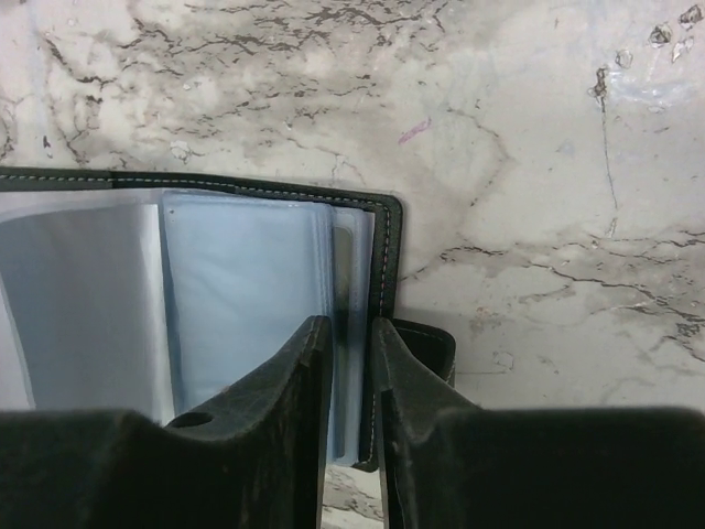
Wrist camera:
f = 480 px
The distance from the camera to the spot at pixel (82, 206) is 17.2 centimetres.
Taking depth into account, the spot at pixel (604, 160) and the black card holder at (173, 298) are 15.1 centimetres apart.
Of the black card holder at (173, 298) and the spot at pixel (575, 140), the lower depth value goes to the spot at pixel (575, 140).
Along the camera's viewing axis, the spot at pixel (446, 224) is 14.5 centimetres out.
